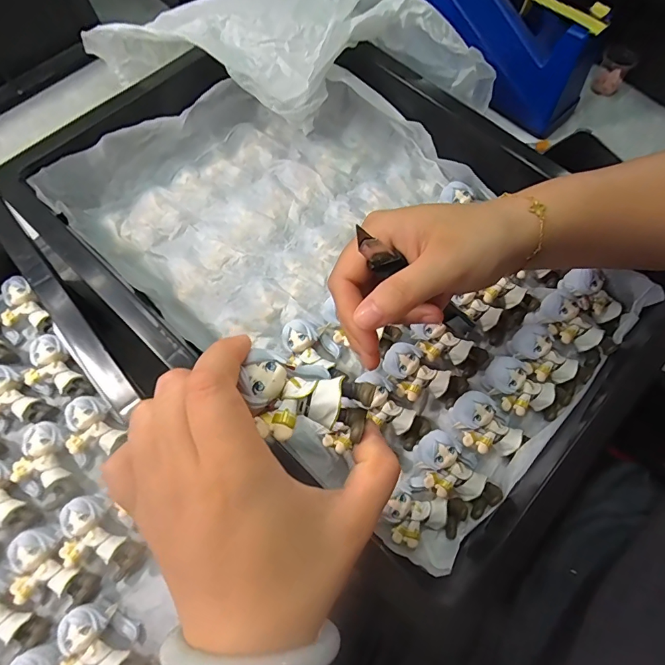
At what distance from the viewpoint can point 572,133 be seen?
1.402 feet

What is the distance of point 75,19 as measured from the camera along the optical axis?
46.7cm

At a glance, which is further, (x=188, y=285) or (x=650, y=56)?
(x=650, y=56)

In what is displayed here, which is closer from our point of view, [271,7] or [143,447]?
[143,447]

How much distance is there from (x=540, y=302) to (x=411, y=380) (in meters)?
0.130

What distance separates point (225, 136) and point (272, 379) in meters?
0.328

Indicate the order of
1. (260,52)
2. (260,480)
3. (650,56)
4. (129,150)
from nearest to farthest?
1. (260,480)
2. (260,52)
3. (129,150)
4. (650,56)

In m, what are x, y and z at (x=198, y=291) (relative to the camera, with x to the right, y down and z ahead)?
(-0.110, -0.033, 0.355)

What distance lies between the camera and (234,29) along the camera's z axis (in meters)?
0.341

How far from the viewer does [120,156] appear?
37.4 cm

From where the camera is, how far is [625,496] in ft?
1.295

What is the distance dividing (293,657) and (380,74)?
16.17 inches

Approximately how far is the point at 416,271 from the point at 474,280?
32 mm

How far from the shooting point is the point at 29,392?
34.4cm

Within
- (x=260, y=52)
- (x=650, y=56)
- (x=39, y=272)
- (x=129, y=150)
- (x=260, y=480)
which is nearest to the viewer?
(x=260, y=480)

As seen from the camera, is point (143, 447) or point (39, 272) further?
point (39, 272)

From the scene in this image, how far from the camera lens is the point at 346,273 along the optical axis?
8.07 inches

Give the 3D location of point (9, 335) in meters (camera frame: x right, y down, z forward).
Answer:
(-0.268, 0.004, 0.368)

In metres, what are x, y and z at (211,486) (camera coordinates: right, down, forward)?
(-0.040, 0.052, 0.140)

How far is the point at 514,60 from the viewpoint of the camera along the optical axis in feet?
1.356

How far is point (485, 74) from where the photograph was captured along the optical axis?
0.395 metres

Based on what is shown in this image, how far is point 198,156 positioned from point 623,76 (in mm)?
464

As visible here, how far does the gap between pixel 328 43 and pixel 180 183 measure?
17.6 cm
